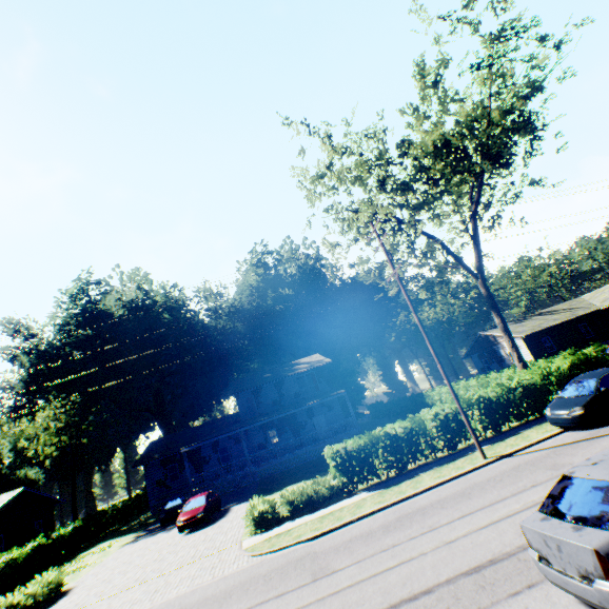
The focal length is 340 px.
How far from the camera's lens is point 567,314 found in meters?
38.4

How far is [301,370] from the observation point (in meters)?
35.8

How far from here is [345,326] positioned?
209 feet

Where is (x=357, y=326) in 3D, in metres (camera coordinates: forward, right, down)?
(61.29, 9.51, 4.02)

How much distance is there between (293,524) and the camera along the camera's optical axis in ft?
47.7

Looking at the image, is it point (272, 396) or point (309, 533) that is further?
point (272, 396)

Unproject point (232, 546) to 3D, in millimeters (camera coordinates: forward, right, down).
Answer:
(14868, -3186, 10606)

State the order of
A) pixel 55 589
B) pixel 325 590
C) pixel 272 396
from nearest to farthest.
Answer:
pixel 325 590, pixel 55 589, pixel 272 396

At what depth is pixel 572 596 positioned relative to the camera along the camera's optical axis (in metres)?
5.55

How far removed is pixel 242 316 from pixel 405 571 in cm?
6005

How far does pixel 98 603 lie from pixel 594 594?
56.2 ft

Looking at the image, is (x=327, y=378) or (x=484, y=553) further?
(x=327, y=378)

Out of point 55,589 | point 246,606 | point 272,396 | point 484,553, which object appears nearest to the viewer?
point 484,553

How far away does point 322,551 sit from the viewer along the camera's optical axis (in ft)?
35.6

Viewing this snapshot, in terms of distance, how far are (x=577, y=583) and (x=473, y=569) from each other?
281 centimetres

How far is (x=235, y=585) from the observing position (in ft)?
34.7

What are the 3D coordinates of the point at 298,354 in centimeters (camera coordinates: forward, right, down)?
(6529, -124, 979)

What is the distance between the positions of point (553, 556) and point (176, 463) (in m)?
34.1

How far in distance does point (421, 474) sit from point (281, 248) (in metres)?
52.8

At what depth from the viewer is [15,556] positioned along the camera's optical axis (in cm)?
2337

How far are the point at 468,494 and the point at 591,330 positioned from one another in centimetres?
3735

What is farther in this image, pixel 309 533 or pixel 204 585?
pixel 309 533

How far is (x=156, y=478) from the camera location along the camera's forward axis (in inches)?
1268
